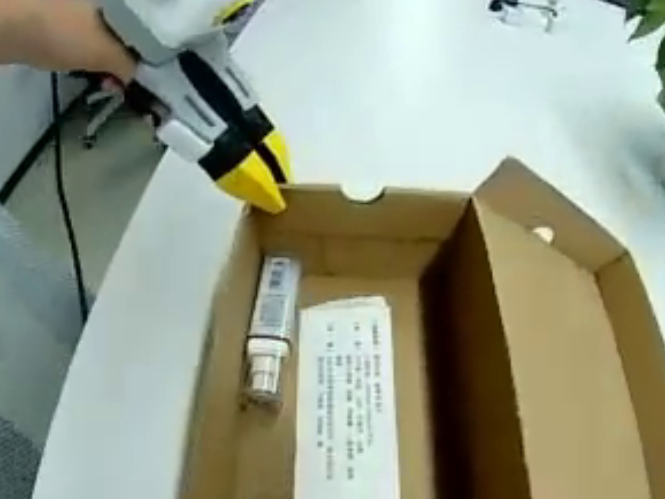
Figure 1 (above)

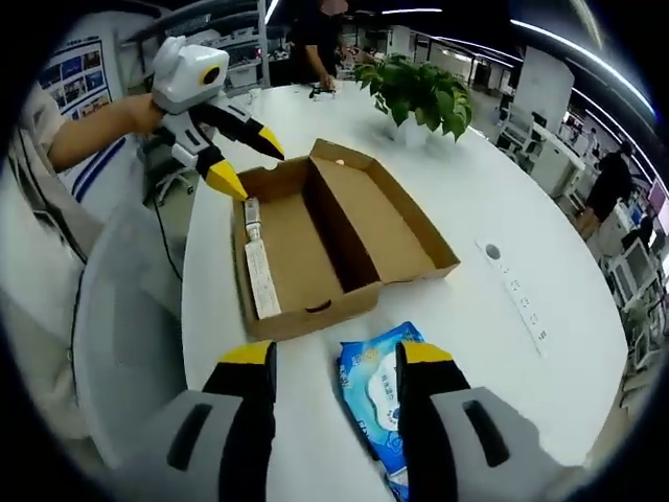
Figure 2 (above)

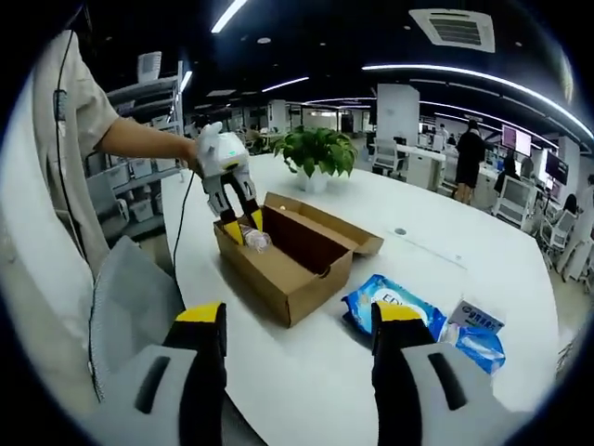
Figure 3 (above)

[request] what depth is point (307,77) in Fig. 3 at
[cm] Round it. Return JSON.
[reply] {"answer_cm": 450}
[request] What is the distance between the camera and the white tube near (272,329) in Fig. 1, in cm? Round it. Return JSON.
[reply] {"answer_cm": 31}
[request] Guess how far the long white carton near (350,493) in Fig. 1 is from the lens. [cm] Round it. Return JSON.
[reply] {"answer_cm": 11}
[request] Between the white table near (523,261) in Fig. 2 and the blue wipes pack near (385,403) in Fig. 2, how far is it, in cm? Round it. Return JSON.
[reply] {"answer_cm": 42}
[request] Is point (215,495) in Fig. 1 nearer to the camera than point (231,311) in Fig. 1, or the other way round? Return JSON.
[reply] {"answer": "point (215,495) in Fig. 1"}
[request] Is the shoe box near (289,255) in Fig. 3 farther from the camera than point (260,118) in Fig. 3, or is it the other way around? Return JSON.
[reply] {"answer": "point (260,118) in Fig. 3"}
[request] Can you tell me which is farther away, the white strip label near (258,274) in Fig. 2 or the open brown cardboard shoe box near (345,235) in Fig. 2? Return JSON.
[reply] {"answer": "open brown cardboard shoe box"}
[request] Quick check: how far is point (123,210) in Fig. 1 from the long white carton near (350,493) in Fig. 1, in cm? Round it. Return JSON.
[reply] {"answer_cm": 168}
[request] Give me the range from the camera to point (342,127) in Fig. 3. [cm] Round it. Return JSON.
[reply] {"answer_cm": 567}
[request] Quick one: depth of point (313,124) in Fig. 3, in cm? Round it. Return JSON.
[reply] {"answer_cm": 591}
